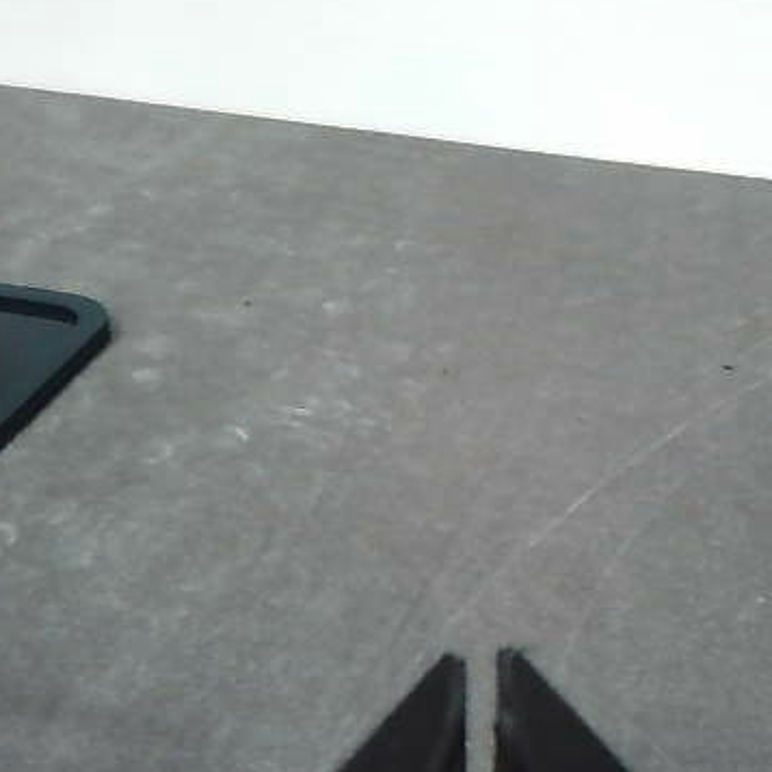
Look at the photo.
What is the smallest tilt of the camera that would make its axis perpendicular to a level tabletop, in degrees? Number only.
59
